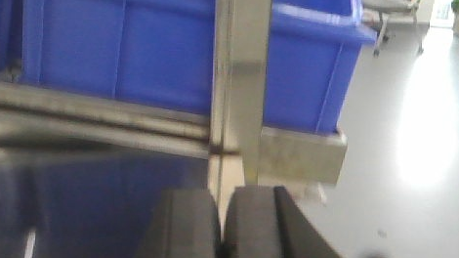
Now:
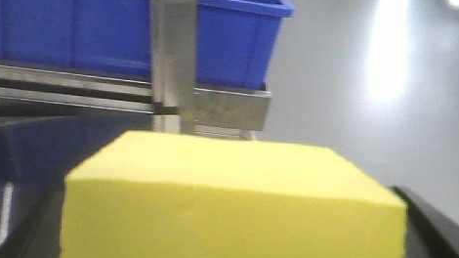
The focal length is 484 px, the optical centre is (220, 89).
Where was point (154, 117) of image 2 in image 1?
[211, 161]
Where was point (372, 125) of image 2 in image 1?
[422, 194]
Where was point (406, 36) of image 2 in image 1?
[450, 101]
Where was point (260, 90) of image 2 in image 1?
[332, 136]
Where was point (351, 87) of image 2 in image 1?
[395, 151]
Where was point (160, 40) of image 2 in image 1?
[225, 66]
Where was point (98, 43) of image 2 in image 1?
[149, 71]
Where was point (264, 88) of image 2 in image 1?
[337, 134]
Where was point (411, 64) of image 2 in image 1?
[458, 130]
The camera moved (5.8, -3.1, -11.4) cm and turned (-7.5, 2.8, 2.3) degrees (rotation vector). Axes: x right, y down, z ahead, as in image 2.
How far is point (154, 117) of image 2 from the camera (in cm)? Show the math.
Same point in image 1: (211, 161)
Lens distortion: small
Without the rotation = (211, 161) rotated by (7.5, -2.8, -2.3) degrees = (189, 98)
Shift in x = 189 − 154 = 35 px
Pixels from centre = 189 − 220 = -31 px
Depth = (focal length × move right − pixels from centre × move ahead) / shift = (484 × 5.8 − (-31) × (-11.4)) / 35 = (2807.2 − 353.4) / 35 = 2453.8 / 35 = 70.1 cm
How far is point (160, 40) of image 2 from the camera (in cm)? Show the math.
Same point in image 1: (225, 66)
Lens distortion: small
Without the rotation = (225, 66) rotated by (7.5, -2.8, -2.3) degrees = (199, 2)
Shift in x = 199 − 160 = 39 px
Pixels from centre = 199 − 220 = -21 px
Depth = (focal length × move right − pixels from centre × move ahead) / shift = (484 × 5.8 − (-21) × (-11.4)) / 39 = (2807.2 − 239.4) / 39 = 2567.8 / 39 = 65.8 cm
